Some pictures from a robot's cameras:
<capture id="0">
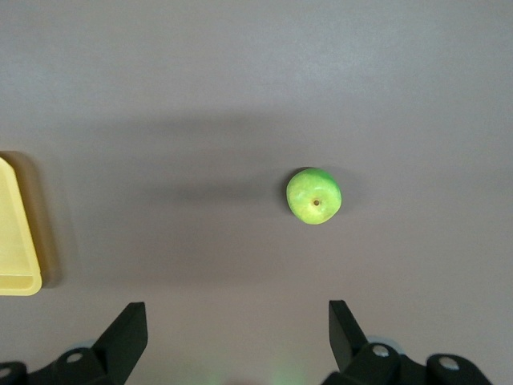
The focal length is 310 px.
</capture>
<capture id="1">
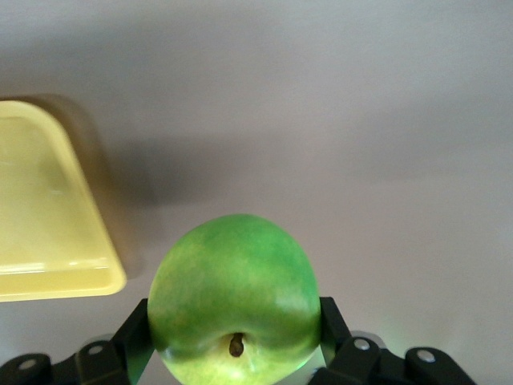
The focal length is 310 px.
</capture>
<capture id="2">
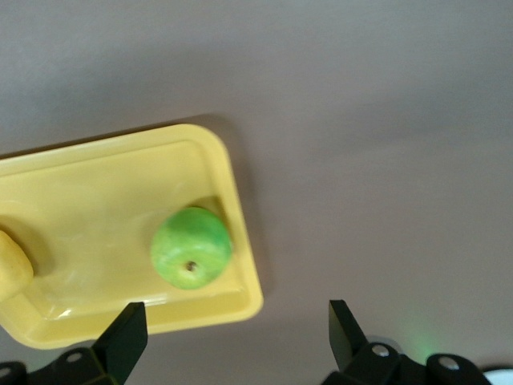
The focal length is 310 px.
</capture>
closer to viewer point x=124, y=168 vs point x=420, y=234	Point x=124, y=168.
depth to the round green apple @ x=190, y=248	29.2 cm.
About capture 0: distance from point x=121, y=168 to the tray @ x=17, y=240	25.2 cm.
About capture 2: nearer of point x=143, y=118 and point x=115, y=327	Point x=115, y=327.
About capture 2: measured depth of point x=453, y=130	31.7 cm.
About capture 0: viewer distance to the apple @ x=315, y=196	44.3 cm.
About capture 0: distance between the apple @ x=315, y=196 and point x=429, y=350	42.4 cm.
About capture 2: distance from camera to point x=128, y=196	33.8 cm.
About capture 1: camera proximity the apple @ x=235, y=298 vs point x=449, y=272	The apple @ x=235, y=298.
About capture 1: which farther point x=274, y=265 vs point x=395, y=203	Point x=395, y=203.
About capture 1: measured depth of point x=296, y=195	37.2 cm.
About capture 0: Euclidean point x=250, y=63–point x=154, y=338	54.7 cm.
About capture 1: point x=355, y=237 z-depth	41.0 cm.
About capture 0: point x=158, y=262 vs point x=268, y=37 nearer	Point x=268, y=37.
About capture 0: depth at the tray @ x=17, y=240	55.7 cm.
